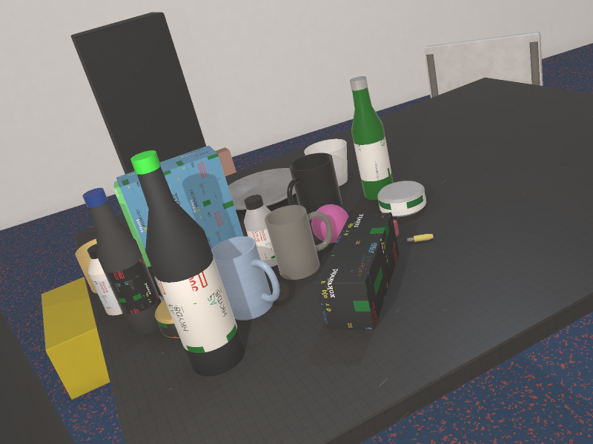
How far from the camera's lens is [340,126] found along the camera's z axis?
4.415m

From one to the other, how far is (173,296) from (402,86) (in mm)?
4091

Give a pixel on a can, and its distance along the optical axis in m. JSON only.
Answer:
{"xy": [402, 198], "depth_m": 1.020}

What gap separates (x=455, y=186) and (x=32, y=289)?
270.7 centimetres

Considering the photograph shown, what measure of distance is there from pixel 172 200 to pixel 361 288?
0.261 metres

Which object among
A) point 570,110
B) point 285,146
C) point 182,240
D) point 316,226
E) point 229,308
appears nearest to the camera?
point 182,240

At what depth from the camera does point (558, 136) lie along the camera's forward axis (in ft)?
3.894

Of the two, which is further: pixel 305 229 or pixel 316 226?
pixel 316 226

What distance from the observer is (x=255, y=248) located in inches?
33.05

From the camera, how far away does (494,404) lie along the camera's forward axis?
5.616 feet

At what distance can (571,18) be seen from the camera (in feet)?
15.369

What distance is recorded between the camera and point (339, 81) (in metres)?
4.364

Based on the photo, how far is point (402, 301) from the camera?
0.813 metres

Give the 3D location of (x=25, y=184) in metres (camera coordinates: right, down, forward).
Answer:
(-1.887, -0.261, 4.039)

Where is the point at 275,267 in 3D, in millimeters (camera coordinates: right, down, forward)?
(-36, 77, 981)

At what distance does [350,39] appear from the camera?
4267 mm

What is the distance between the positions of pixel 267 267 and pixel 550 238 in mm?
425

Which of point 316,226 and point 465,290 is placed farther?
point 316,226
